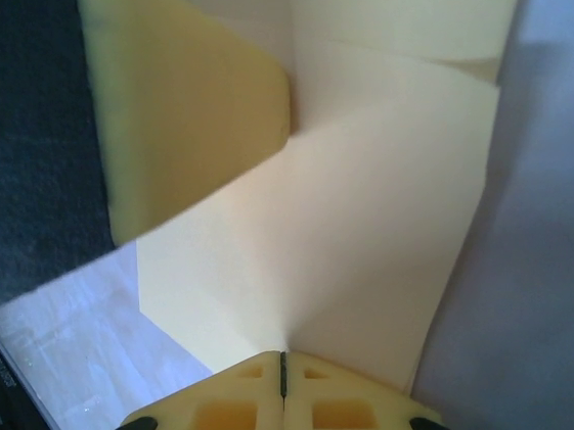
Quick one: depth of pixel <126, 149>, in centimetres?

4.9

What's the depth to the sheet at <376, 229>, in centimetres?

7.2

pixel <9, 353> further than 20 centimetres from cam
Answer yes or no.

yes

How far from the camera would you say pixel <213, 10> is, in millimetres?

86

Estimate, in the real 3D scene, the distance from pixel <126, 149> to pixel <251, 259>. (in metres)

0.052

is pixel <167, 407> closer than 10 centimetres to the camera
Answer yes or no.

yes

